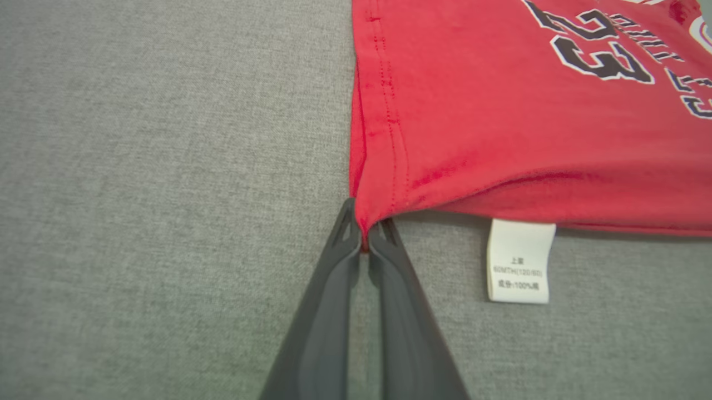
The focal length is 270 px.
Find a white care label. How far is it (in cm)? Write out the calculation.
Pixel: (520, 239)
Endpoints: (515, 302), (523, 222)
Size in the image = sqrt((523 - 515)^2 + (302 - 222)^2) = 80 px
Actual size ≈ 3.3 cm
Distance = focal length * actual size / size in the image = 270 * 3.3 / 80 = 11.1 cm
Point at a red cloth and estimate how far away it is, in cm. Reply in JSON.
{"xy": [513, 129], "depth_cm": 13.7}
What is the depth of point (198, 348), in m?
0.084
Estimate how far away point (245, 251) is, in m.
0.097
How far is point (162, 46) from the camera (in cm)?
14.1
